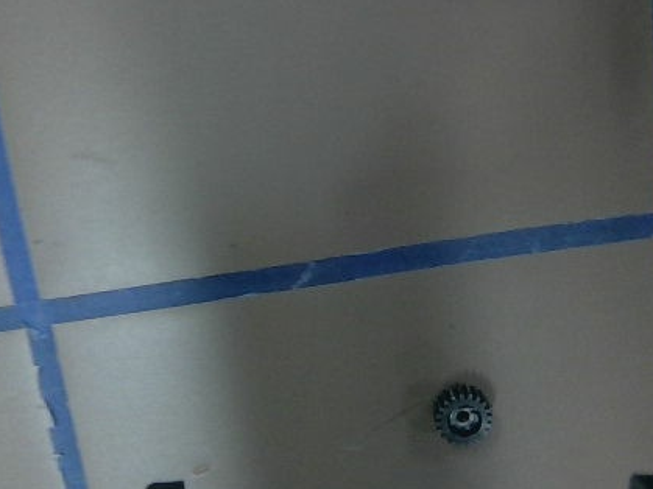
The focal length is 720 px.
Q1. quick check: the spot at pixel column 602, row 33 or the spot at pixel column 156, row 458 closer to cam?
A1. the spot at pixel column 602, row 33

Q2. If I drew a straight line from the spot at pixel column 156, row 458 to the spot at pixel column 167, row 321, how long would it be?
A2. 5.7 cm

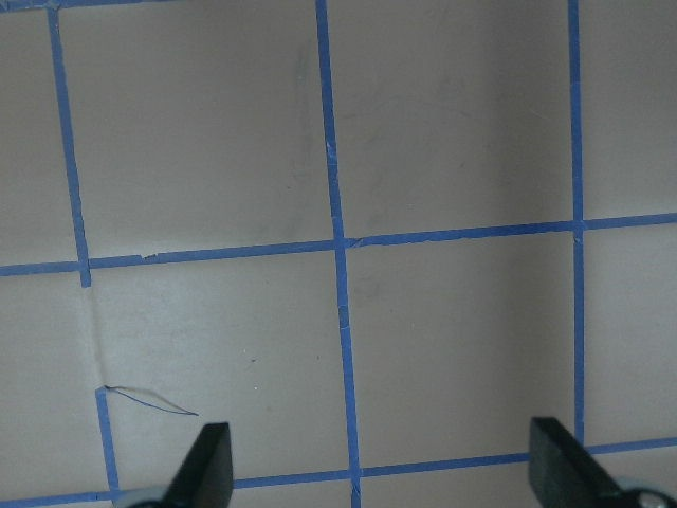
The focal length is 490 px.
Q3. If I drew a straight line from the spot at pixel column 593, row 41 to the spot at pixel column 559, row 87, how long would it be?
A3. 5.3 cm

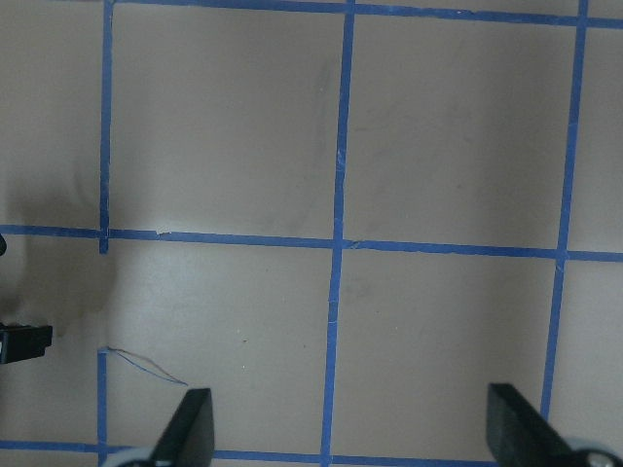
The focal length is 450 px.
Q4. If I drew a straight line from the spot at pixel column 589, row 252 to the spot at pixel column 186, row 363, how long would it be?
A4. 44.8 cm

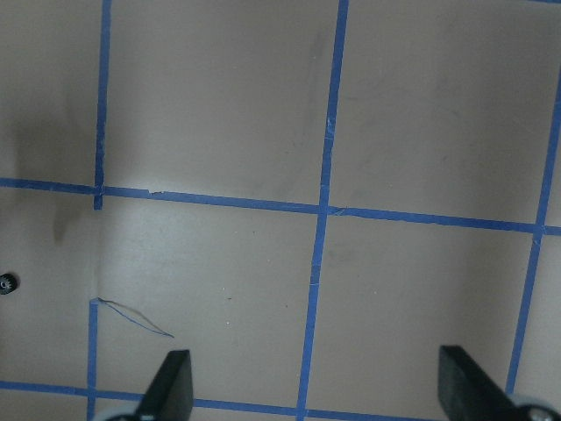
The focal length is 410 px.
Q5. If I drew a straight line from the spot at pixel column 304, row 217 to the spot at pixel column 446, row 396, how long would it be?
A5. 31.6 cm

